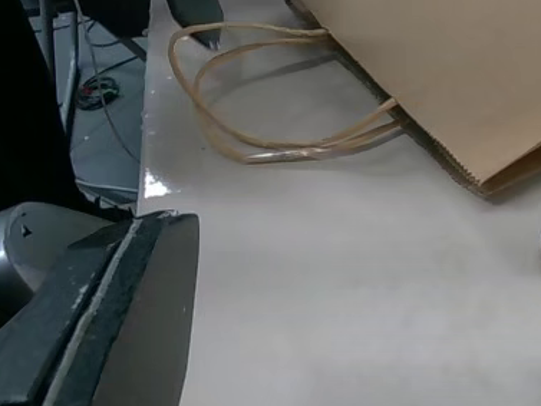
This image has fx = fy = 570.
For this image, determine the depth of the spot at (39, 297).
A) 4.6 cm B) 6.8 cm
B)
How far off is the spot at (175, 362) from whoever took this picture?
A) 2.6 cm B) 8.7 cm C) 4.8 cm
B)
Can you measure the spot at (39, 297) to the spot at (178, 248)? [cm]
2.1 cm
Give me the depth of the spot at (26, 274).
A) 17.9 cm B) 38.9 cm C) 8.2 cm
B)
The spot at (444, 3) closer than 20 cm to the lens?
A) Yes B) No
B)
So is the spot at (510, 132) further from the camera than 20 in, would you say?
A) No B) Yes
A)
